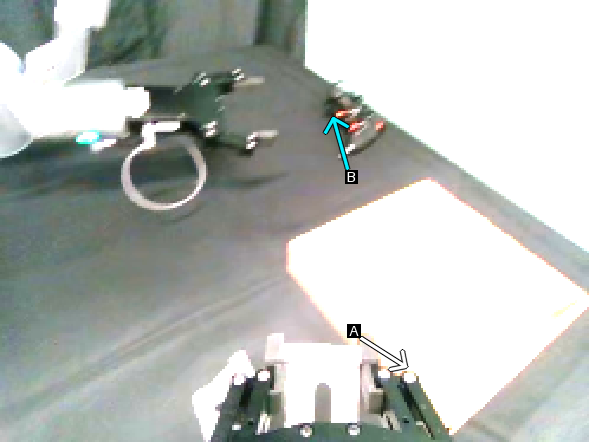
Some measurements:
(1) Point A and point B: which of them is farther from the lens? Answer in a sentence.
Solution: Of the pair point A and point B, the one farther out is point B.
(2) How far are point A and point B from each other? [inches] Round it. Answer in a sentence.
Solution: The estimated distance from point B to point A is 17 inches.
